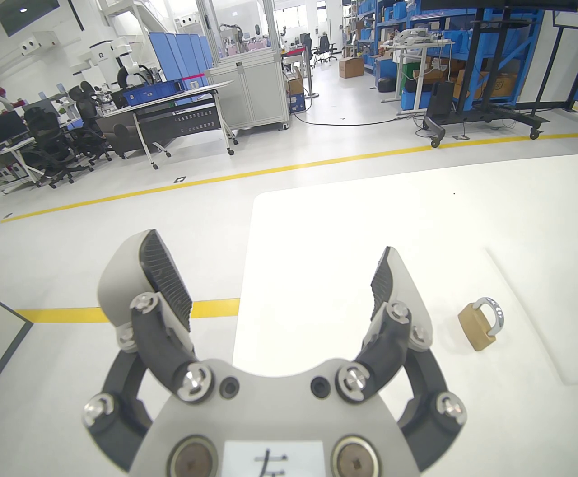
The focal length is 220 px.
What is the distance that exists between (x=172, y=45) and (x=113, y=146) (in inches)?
68.71

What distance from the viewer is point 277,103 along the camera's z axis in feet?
9.54

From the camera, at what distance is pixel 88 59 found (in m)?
3.00

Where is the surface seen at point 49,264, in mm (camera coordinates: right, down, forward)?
(-1998, 229, 1734)

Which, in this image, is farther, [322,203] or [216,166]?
[216,166]

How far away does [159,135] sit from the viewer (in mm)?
2744

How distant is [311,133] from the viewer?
2.74 meters

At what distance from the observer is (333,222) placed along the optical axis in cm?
41.3

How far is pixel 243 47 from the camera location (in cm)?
272.5

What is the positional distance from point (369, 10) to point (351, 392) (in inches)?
259.32

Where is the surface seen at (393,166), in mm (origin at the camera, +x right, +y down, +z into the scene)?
(982, -623, 1859)

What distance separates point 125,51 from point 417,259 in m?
4.26

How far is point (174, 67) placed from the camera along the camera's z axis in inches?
122.30

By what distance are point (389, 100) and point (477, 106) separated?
1.45m

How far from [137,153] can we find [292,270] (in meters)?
4.27

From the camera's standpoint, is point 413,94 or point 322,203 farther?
point 413,94

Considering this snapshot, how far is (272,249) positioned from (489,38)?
120.11 inches

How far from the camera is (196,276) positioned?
1.36m

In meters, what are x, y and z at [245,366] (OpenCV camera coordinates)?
(-0.044, 0.158, 0.263)

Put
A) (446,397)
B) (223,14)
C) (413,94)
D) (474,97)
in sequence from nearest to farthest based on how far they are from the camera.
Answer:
(446,397) → (474,97) → (413,94) → (223,14)

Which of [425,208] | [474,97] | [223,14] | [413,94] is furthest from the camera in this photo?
[223,14]

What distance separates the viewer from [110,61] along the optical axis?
2863mm

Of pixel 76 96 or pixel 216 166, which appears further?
pixel 76 96
